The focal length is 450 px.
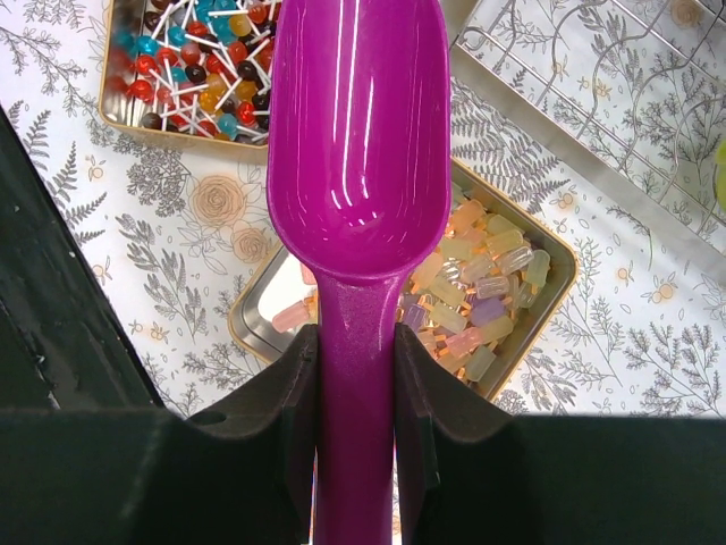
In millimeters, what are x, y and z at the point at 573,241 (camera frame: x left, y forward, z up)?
(-172, 364, 30)

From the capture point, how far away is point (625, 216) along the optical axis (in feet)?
1.20

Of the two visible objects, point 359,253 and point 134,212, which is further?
point 134,212

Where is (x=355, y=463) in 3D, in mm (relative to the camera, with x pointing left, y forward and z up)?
(2, 121, -51)

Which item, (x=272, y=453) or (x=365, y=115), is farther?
(x=365, y=115)

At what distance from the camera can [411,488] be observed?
8.6cm

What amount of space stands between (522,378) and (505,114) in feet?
0.69

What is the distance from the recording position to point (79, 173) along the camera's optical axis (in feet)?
1.08

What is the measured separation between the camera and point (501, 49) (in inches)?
13.90

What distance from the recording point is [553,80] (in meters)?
0.36

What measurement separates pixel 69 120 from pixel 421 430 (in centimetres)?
37.0

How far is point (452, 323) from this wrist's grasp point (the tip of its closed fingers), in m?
0.20

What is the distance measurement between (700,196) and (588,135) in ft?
0.37

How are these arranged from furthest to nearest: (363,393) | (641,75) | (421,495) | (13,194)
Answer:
(641,75)
(13,194)
(363,393)
(421,495)

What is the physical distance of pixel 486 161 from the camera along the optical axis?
0.35 meters

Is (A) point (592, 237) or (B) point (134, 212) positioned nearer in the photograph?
(B) point (134, 212)

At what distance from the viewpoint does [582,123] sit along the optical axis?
0.36 meters

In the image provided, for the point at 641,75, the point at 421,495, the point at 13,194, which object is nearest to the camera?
the point at 421,495

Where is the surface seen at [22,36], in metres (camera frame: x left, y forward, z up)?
(0.249, 0.322, 0.175)

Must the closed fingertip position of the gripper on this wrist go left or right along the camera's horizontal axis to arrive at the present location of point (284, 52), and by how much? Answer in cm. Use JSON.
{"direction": "left", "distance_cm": 2.3}

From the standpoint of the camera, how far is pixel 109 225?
0.33m

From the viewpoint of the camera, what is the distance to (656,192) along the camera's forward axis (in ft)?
1.21

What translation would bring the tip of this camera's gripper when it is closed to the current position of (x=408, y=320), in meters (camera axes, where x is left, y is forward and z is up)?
(-0.036, 0.186, -0.013)

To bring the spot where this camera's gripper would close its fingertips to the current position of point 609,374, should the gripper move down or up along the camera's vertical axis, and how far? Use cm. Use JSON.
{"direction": "down", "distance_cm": 6.2}

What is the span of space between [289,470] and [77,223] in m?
0.33

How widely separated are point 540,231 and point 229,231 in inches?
8.99

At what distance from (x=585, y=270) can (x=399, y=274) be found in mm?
295
